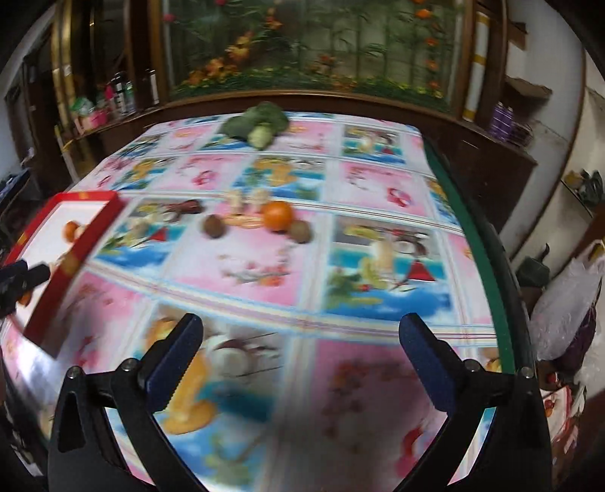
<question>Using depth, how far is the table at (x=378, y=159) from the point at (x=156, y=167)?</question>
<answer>About 42.6 cm.</answer>
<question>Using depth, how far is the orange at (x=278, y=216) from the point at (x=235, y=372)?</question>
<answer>About 14.8 cm.</answer>
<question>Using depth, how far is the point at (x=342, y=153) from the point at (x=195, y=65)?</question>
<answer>About 133.7 cm.</answer>
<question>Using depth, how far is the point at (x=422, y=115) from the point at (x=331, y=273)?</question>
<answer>About 120.9 cm.</answer>
